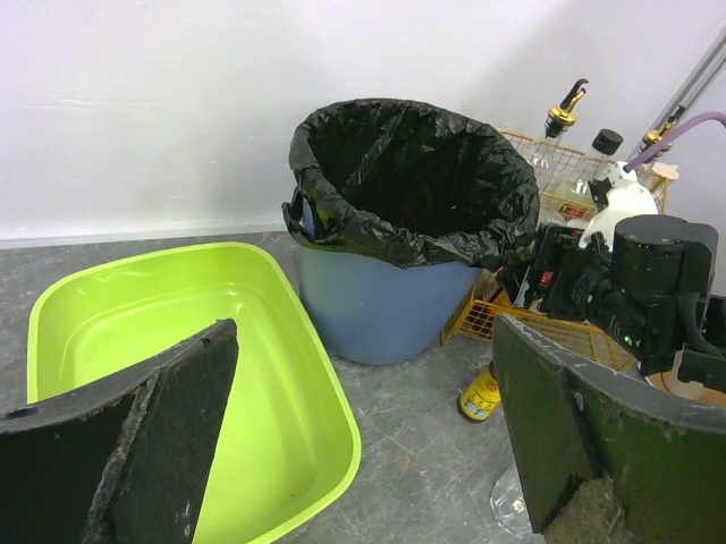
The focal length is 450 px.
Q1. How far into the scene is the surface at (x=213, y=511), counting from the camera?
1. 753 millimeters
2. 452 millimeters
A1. 2. 452 millimeters

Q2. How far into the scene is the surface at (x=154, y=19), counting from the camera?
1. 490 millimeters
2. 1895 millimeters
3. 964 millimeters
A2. 1. 490 millimeters

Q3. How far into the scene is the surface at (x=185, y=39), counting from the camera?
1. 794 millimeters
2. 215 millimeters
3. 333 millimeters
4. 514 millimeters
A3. 4. 514 millimeters

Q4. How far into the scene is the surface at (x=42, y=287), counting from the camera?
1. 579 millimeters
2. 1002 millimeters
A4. 1. 579 millimeters

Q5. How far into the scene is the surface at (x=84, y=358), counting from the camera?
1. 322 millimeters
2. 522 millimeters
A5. 2. 522 millimeters

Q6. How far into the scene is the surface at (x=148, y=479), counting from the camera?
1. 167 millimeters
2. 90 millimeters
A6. 2. 90 millimeters

